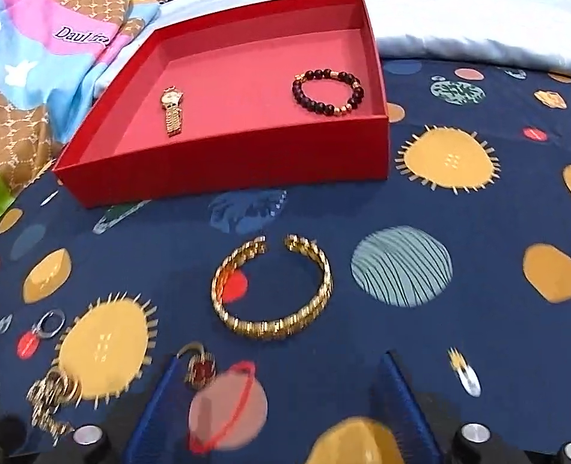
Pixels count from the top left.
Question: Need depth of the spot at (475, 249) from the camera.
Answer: 17.3 cm

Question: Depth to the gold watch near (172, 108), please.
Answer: 32.8 cm

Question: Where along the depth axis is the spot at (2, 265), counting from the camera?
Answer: 25.3 cm

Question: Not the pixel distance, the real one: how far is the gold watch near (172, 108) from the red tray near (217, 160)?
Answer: 14.5 cm

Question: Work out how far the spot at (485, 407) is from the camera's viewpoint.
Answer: 11.8 cm

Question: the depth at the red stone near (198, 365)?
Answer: 15.8 cm

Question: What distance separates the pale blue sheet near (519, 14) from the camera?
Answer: 40.7 cm

